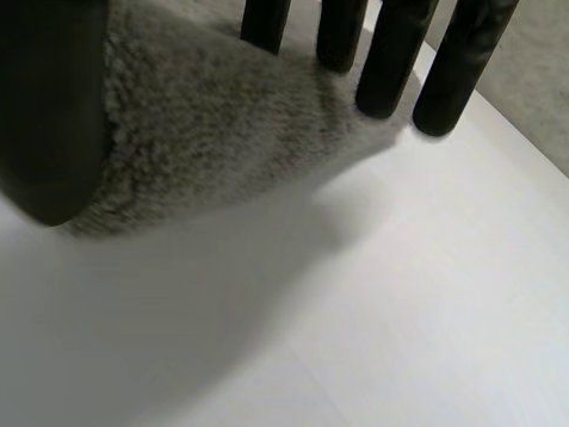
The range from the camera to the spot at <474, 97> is 56.0 centimetres.
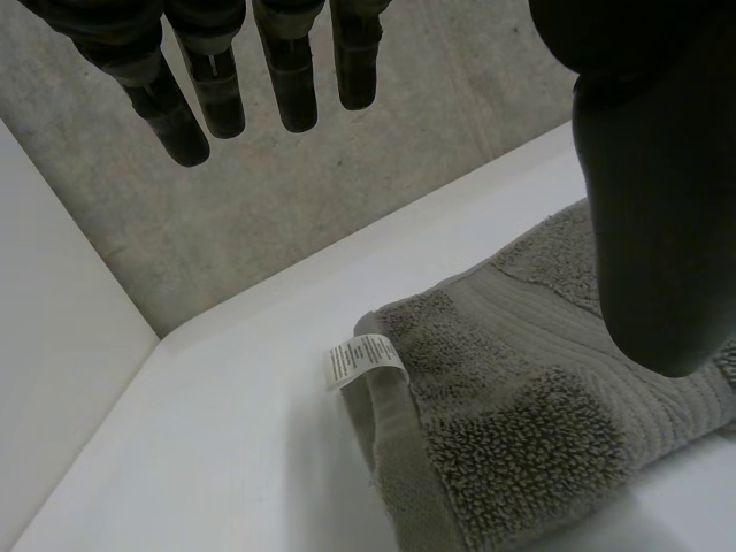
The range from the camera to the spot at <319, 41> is 59.9 centimetres.
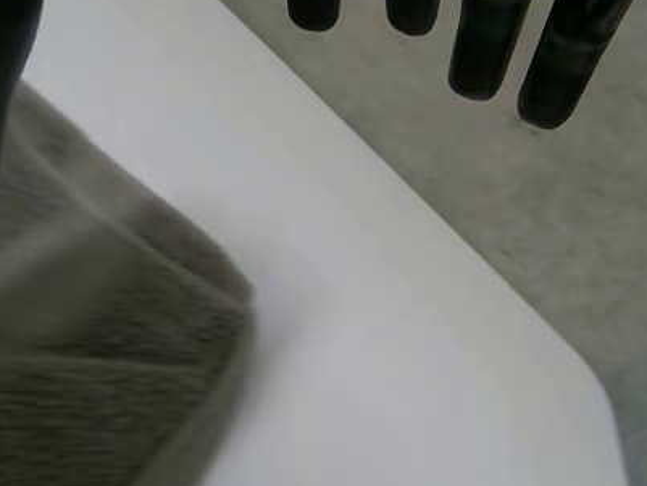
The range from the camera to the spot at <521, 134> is 55.6 centimetres.
